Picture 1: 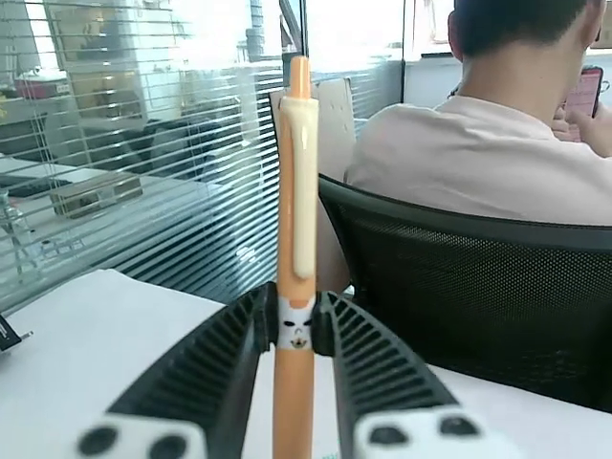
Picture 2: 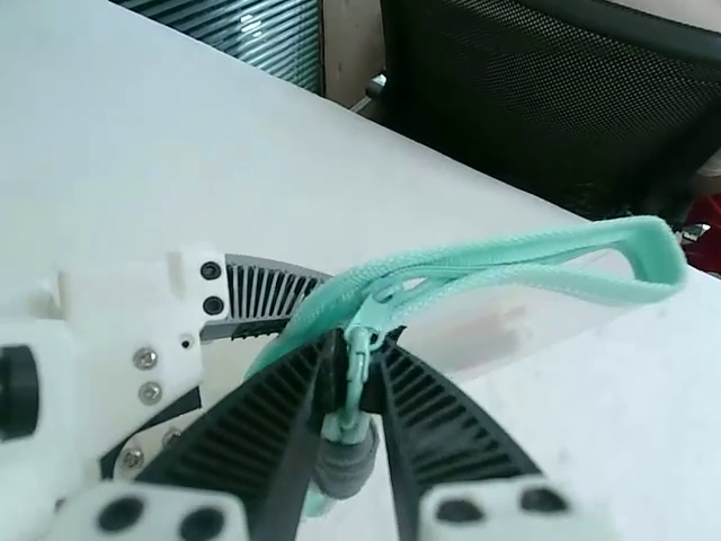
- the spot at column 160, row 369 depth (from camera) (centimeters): 12.9
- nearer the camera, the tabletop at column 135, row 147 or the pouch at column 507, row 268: pouch
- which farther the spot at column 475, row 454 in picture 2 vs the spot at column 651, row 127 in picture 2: spot at column 651, row 127 in picture 2
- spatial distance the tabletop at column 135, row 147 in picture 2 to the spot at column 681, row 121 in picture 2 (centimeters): 49.9
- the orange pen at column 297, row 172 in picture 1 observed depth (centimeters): 12.6
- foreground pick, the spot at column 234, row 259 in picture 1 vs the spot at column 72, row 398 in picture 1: spot at column 72, row 398 in picture 1
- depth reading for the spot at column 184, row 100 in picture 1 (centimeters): 99.4
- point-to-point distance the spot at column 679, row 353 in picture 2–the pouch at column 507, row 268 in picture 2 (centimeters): 34.4
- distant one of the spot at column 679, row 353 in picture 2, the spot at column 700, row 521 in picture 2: spot at column 679, row 353 in picture 2
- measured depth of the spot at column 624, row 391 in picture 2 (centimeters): 37.9
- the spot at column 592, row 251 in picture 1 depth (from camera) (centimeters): 41.5
